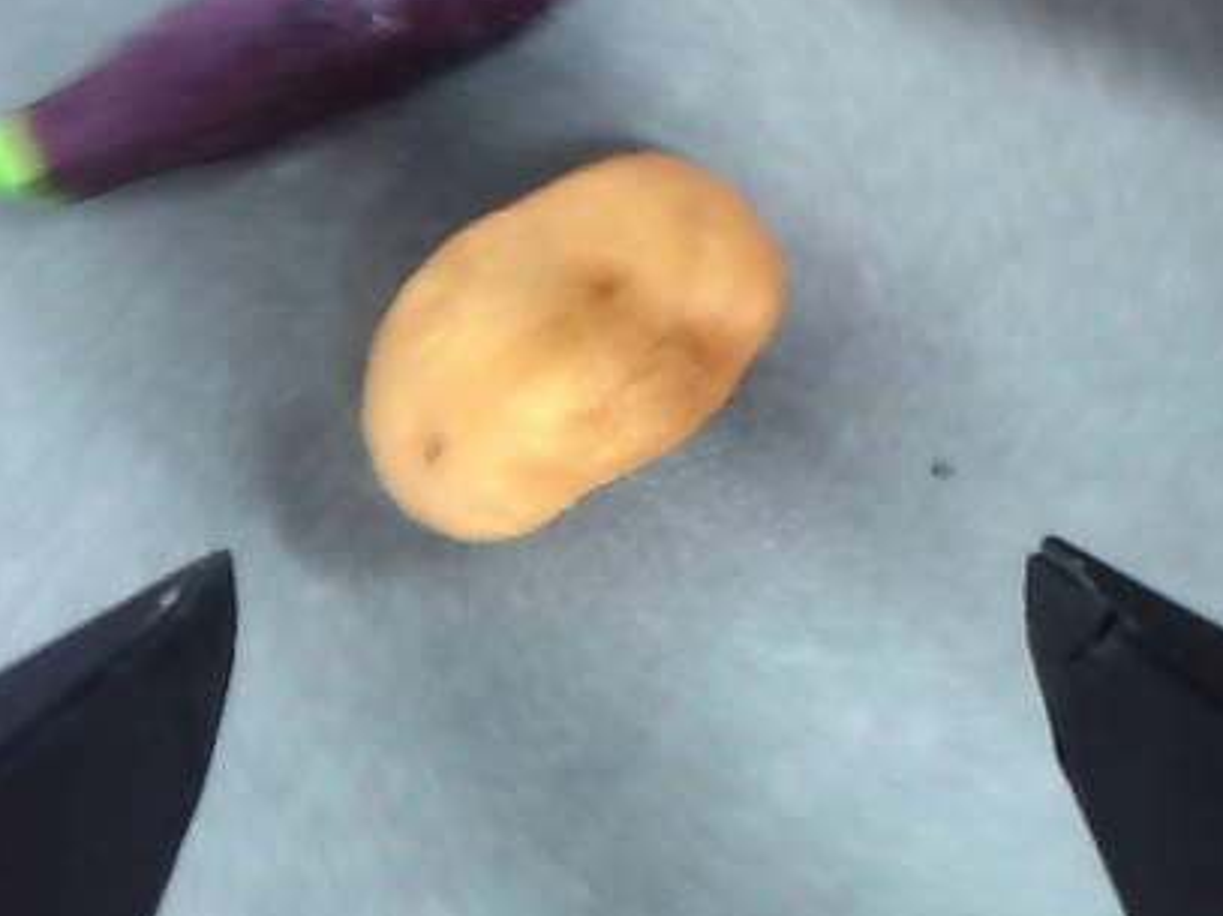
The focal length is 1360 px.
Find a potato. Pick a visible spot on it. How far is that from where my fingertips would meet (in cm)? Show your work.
Where the fingertips would meet: pixel (635, 590), depth ≈ 13.3 cm
Potato: pixel (584, 325), depth ≈ 26.4 cm
Ahead = object depth - fingertip depth = 26.4 - 13.3 = 13.1 cm
Right of the fingertips ≈ -1.0 cm
Down from the fingertips ≈ -2.5 cm
Distance = √(ahead² + right² + down²) = √(13.1² + (-1.0)² + (-2.5)²) = 13.4 cm
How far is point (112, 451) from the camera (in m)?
0.34
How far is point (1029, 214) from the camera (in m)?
0.31
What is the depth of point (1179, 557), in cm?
28.1
